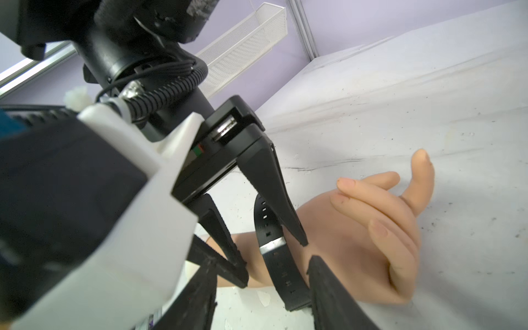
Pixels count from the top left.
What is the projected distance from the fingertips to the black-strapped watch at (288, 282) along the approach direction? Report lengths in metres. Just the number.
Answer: 0.021
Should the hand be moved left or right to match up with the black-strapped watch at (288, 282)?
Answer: right
